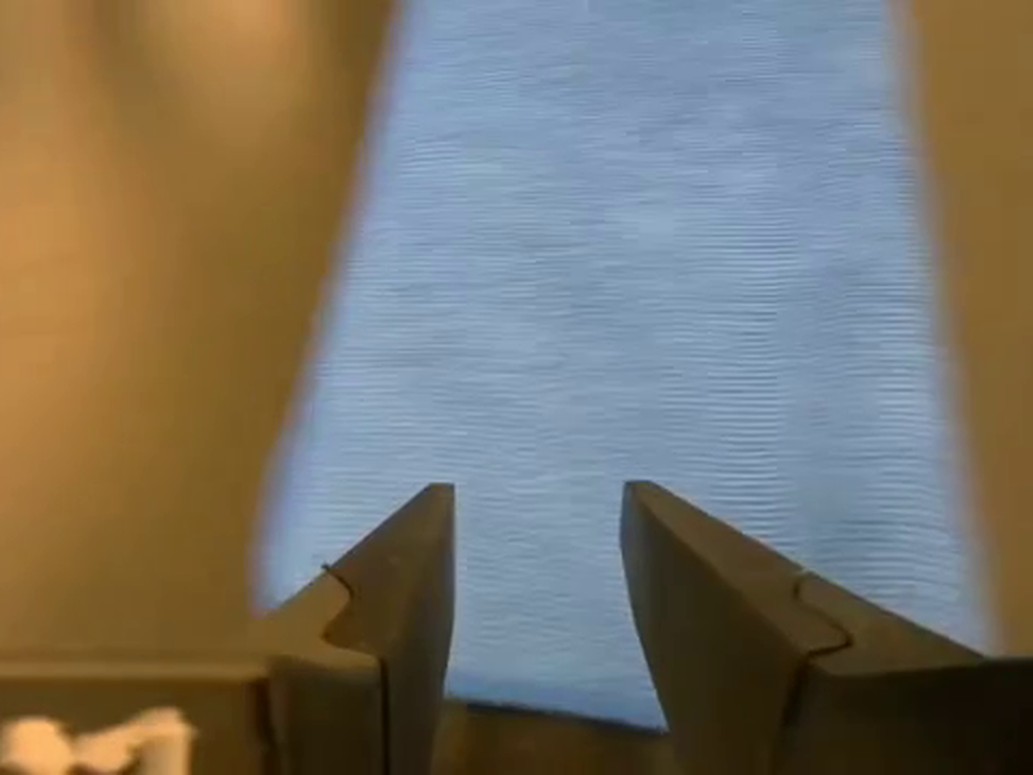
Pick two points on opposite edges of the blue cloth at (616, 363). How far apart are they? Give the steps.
True size: about 15.0 cm
Edges: (313, 363), (945, 363)
Apparent size = 945 - 313 = 632 px
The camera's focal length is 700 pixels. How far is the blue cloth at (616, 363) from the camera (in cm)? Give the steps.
Depth = focal length * true size / apparent size = 700 * 15.0 / 632 = 16.6 cm
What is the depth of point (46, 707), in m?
0.04
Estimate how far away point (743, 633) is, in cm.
6.8
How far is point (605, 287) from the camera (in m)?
0.18
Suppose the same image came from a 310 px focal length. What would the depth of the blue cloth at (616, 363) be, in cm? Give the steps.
Depth = focal length * true size / apparent size = 310 * 15.0 / 632 = 7.4 cm
